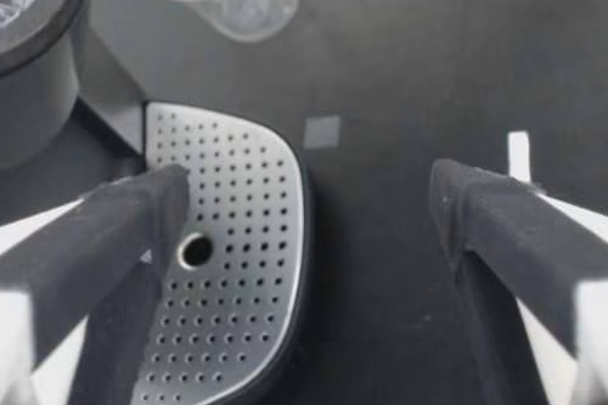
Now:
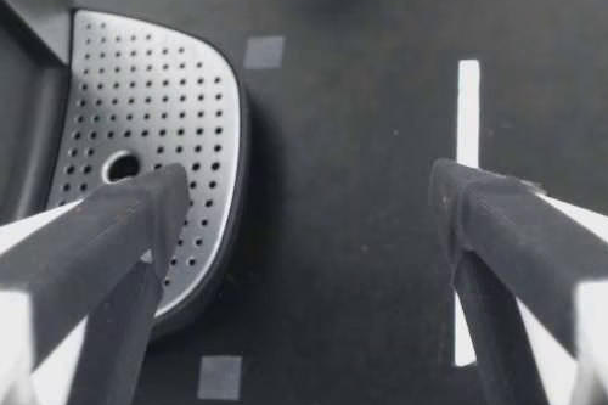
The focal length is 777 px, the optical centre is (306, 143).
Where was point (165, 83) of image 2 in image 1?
[232, 168]
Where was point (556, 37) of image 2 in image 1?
[598, 104]
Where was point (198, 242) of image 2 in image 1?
[270, 318]
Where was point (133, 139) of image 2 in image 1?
[205, 222]
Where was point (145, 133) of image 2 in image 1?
[216, 216]
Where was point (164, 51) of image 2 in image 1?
[230, 138]
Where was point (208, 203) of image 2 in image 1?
[277, 281]
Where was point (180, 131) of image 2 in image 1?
[248, 213]
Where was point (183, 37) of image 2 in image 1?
[245, 123]
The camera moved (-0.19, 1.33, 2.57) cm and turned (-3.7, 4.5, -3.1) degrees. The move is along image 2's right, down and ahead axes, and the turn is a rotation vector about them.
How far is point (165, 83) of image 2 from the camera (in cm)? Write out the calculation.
Same point in image 1: (232, 168)
Lens distortion: small
Corrected for the turn = (232, 168) rotated by (3.7, -4.5, 3.1) degrees = (170, 112)
Disparity in y = 112 − 83 = 29 px
Pixels from centre = 112 − 143 = -31 px
Depth = (focal length × move down − pixels from centre × move ahead) ÷ disparity = (777 × 1.33 − (-31) × 2.57) ÷ 29 = (1033.41 − (-79.67)) ÷ 29 = 1113.08 ÷ 29 = 38.4 cm
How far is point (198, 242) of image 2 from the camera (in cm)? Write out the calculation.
Same point in image 1: (270, 318)
Lens distortion: small
Corrected for the turn = (270, 318) rotated by (3.7, -4.5, 3.1) degrees = (201, 263)
Disparity in y = 263 − 242 = 21 px
Pixels from centre = 263 − 143 = 120 px
Depth = (focal length × move down − pixels from centre × move ahead) ÷ disparity = (777 × 1.33 − 120 × 2.57) ÷ 21 = (1033.41 − 308.4) ÷ 21 = 725.01 ÷ 21 = 34.5 cm
